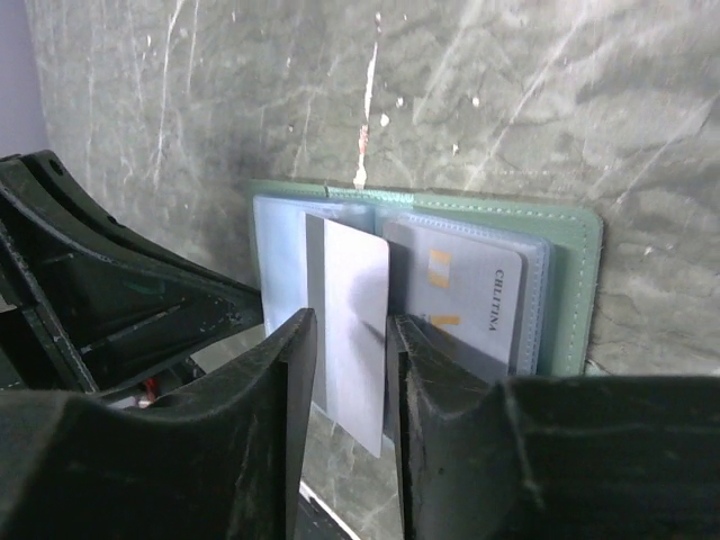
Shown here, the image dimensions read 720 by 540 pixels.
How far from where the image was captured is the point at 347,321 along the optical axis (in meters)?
0.16

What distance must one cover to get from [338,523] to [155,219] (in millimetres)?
236

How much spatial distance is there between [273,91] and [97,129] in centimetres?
26.6

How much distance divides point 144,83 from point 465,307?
269 millimetres

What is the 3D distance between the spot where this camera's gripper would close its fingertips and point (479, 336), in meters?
0.04

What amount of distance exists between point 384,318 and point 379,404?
0.111ft

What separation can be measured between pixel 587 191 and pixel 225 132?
0.593 ft

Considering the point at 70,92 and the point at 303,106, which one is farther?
the point at 70,92

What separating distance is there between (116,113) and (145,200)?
73 mm

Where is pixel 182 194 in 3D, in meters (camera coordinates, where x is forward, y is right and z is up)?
(0.279, -0.118, 0.046)

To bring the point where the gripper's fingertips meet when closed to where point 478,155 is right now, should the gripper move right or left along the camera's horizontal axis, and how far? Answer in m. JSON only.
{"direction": "right", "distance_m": 0.036}

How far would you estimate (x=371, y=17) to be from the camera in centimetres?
14.8

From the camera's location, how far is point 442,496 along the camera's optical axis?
6.0 centimetres

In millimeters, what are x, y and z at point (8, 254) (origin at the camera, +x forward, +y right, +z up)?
(160, -132, 4)

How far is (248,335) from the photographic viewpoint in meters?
0.26

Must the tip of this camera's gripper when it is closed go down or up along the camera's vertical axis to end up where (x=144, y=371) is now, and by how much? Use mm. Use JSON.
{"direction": "down", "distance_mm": 30}

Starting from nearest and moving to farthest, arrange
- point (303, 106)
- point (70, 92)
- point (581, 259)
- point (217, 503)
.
1. point (217, 503)
2. point (581, 259)
3. point (303, 106)
4. point (70, 92)

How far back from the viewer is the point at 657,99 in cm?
9.7

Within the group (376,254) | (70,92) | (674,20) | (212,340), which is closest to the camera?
(674,20)

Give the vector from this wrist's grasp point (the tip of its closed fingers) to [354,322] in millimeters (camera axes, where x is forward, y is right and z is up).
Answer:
(11, -2, -3)

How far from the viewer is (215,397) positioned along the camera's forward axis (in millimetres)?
78

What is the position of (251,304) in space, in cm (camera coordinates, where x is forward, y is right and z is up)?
(21.4, -5.7, -1.8)

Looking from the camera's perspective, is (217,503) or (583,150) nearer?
(217,503)

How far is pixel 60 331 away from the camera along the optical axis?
0.17 meters

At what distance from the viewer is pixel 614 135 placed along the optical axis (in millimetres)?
105

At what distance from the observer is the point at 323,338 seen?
17.9cm

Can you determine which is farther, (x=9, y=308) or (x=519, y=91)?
(x=9, y=308)
